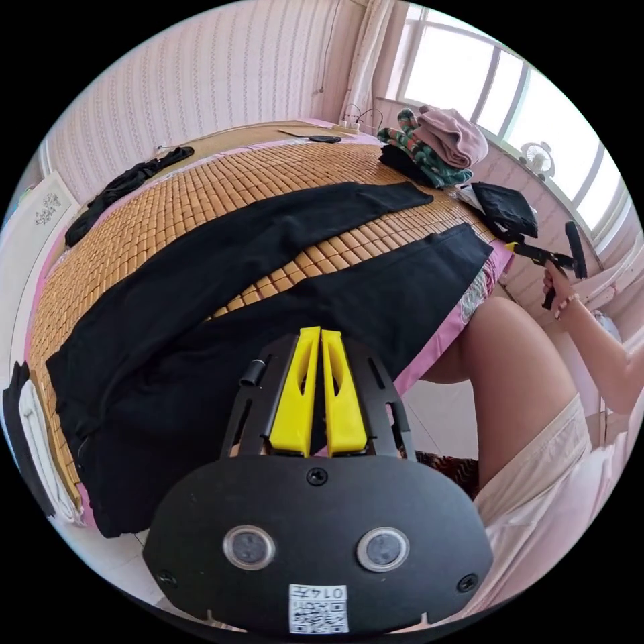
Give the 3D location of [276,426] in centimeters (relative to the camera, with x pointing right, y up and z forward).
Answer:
(-1.8, -3.7, 6.5)

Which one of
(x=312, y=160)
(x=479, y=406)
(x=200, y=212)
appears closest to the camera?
(x=479, y=406)

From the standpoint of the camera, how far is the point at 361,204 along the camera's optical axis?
36.6 cm

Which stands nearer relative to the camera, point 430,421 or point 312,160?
point 312,160

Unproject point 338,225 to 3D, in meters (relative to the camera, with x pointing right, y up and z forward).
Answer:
(0.028, 0.196, 0.325)

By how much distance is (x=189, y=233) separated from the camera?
250 mm

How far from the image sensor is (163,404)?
6.34 inches

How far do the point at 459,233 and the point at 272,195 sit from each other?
492mm

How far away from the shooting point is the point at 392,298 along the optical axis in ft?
0.860

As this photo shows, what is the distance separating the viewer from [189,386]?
0.180 metres

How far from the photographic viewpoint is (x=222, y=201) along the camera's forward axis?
0.351 meters

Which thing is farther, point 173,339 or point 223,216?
point 223,216

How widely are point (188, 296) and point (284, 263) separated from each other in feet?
0.494

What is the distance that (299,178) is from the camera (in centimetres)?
42.0

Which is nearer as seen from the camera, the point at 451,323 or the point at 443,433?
the point at 451,323

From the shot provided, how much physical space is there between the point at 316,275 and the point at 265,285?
78mm

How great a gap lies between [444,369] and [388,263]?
0.898ft

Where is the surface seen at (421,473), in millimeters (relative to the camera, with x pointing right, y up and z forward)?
(31, -45, 44)

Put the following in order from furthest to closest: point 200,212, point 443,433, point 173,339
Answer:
point 443,433
point 200,212
point 173,339

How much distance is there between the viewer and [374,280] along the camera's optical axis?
0.889 ft

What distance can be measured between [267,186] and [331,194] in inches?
7.04

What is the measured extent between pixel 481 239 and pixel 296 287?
57.8cm

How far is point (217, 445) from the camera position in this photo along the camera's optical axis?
0.160 metres
